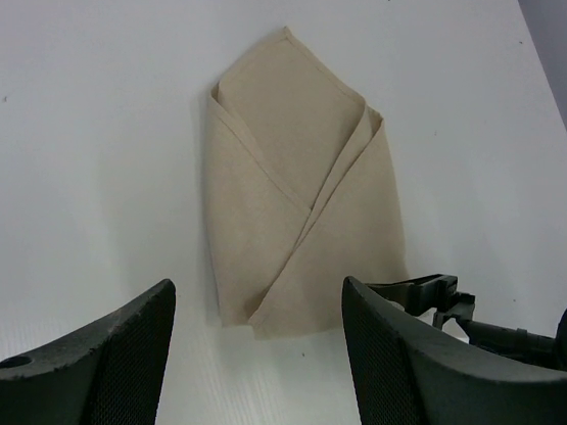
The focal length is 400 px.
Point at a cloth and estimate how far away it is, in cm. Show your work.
Position in the image: (304, 214)
Edge pixels: (275, 34), (320, 330)
Apparent size = sqrt((320 - 275)**2 + (330 - 34)**2) = 299 px
Physical size ~ 34.0 cm
Depth = focal length * physical size / apparent size = 400 * 34.0 / 299 = 45.5 cm
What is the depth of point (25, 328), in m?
0.315
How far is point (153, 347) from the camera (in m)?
0.121
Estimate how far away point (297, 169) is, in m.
0.439
